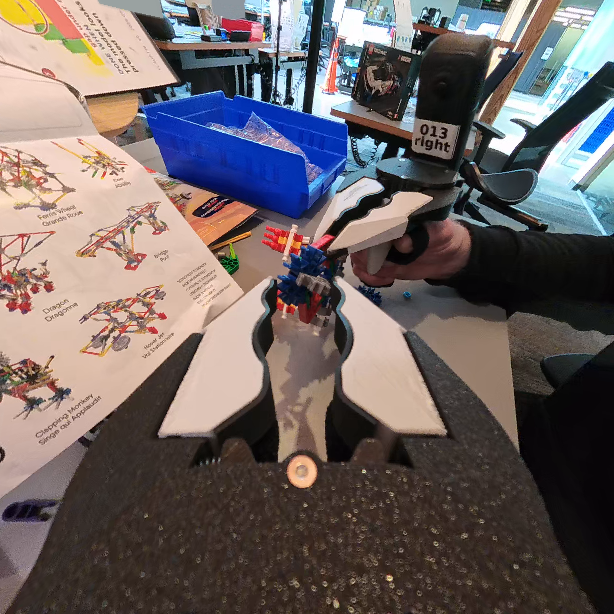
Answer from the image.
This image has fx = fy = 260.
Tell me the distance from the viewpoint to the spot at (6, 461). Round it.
approximately 11 cm
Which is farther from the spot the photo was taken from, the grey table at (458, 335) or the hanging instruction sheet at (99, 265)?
the grey table
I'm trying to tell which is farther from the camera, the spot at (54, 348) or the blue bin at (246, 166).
the blue bin at (246, 166)
